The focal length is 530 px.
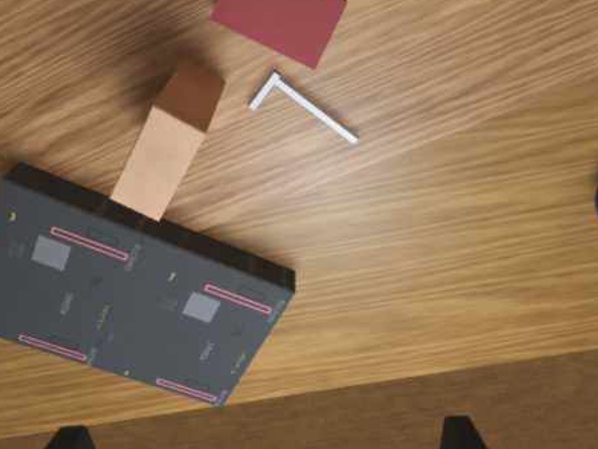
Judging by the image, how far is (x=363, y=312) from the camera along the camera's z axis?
0.46 meters

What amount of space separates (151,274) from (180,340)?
0.07 meters

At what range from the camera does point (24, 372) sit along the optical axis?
501 mm

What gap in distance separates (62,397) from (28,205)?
0.24 m

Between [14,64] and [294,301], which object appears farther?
[294,301]

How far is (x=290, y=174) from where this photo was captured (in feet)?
1.27

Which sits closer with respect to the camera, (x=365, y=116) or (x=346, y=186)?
(x=365, y=116)

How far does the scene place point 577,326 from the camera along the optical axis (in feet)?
1.54

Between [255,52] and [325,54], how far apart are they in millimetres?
45

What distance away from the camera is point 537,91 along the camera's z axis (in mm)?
353

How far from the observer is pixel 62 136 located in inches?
14.60

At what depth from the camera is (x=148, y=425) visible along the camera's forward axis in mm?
1957

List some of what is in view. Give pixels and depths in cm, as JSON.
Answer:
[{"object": "block", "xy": [280, 11], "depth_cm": 30.0}, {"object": "book", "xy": [123, 289], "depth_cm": 40.8}, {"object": "box", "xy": [168, 139], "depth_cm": 27.5}, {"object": "hex key", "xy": [302, 100], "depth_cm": 35.0}]

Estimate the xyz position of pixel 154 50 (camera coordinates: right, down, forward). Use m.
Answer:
(-0.093, -0.112, 0.339)

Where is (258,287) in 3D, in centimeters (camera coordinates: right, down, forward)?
(-3.1, 4.9, 40.7)

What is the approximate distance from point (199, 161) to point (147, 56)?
0.08 metres

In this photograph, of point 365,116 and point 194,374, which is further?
point 194,374

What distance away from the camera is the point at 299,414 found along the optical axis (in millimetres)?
1926
